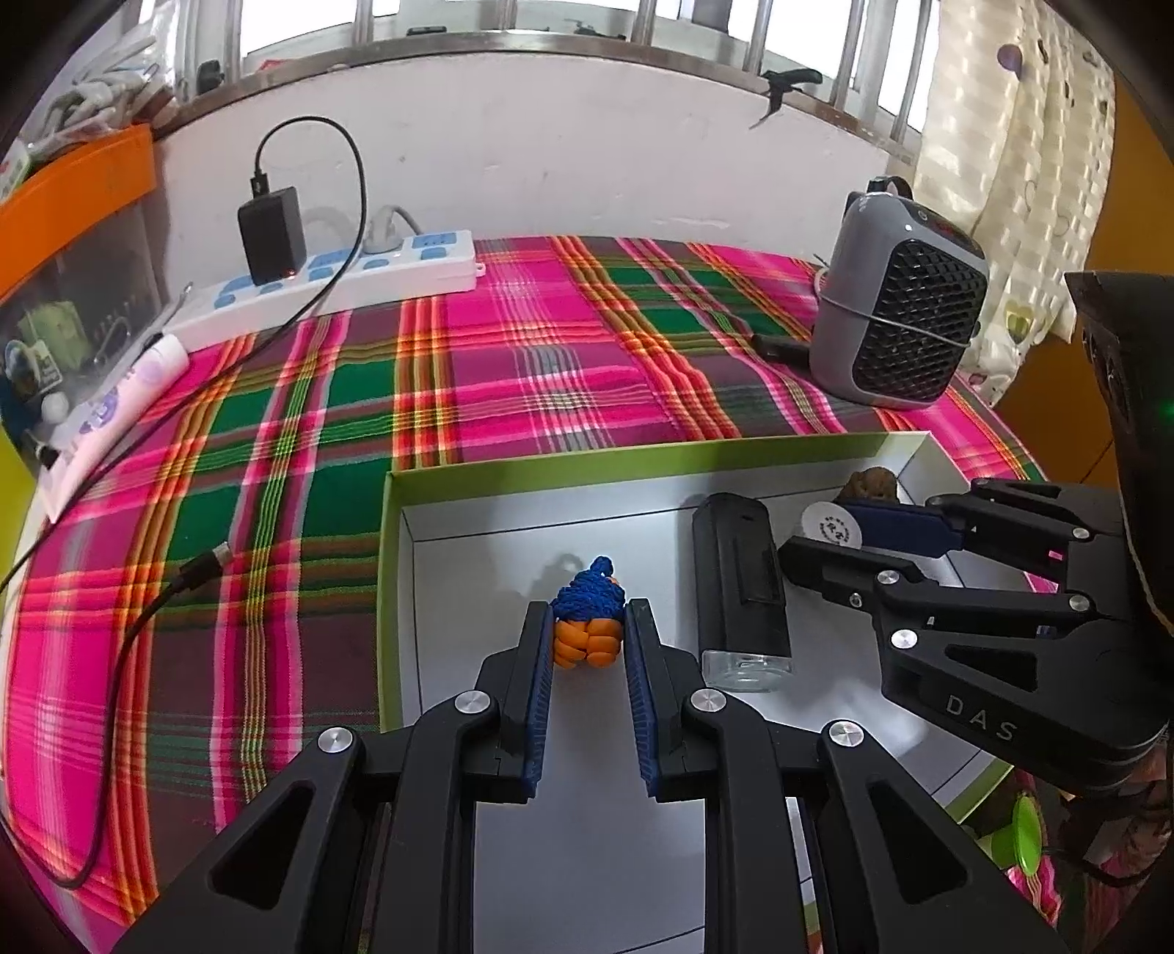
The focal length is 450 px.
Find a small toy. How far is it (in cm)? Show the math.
Pixel: (588, 607)
Edges: (587, 569), (589, 664)
Size in the image = sqrt((589 - 587)^2 + (664 - 569)^2) = 95 px
True size ≈ 2.7 cm
Distance = focal length * true size / size in the image = 450 * 2.7 / 95 = 12.8 cm
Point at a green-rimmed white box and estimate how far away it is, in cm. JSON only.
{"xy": [585, 869], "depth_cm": 9.0}
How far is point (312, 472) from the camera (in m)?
0.167
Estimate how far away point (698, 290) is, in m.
0.325
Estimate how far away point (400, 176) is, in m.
0.332
